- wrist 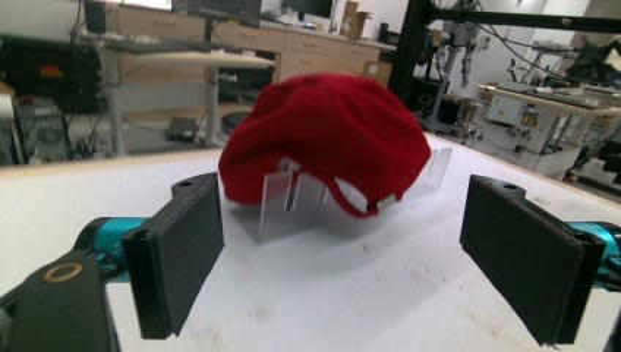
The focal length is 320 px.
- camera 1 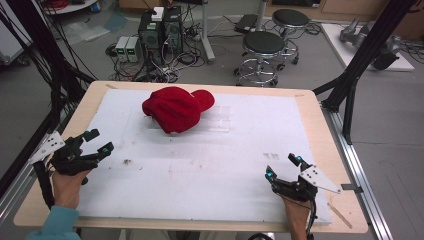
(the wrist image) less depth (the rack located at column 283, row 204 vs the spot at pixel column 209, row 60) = the rack located at column 283, row 204
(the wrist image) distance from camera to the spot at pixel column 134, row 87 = 1662 mm
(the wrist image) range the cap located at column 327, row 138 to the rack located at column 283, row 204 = 71 mm
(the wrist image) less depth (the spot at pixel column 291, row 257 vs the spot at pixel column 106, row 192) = the spot at pixel column 291, row 257
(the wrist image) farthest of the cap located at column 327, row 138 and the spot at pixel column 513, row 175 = the spot at pixel column 513, row 175
